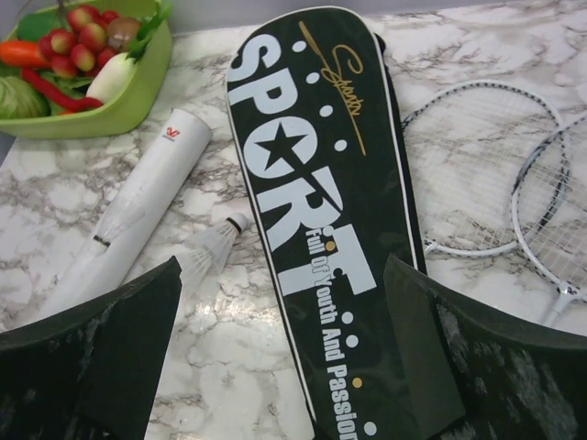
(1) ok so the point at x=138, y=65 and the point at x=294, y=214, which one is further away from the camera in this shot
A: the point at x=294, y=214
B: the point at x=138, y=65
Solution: B
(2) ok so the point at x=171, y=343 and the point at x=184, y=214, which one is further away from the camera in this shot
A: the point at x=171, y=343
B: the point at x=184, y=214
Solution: B
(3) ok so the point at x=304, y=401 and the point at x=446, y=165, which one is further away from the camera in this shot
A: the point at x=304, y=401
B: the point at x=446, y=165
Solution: B
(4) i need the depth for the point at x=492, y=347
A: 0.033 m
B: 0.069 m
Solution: B
